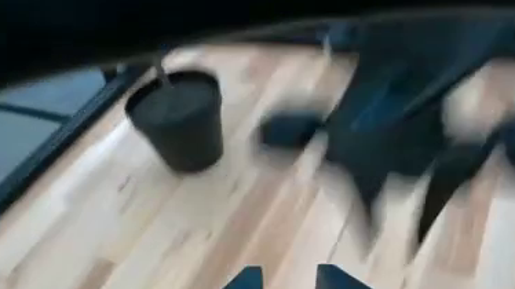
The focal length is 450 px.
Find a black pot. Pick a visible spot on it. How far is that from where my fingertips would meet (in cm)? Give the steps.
Where the fingertips would meet: at (293, 286), depth ≈ 11.0 cm
Black pot: at (174, 112), depth ≈ 53.9 cm
Forward = object depth - fingertip depth = 53.9 - 11.0 = 42.9 cm
Right of the fingertips ≈ -10.5 cm
Down from the fingertips ≈ -13.5 cm
Straight-line distance = √(forward² + right² + down²) = √(42.9² + (-10.5)² + (-13.5)²) = 46.2 cm
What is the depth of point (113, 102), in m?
0.757
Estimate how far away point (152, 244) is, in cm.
52.2
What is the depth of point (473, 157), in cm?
25.3
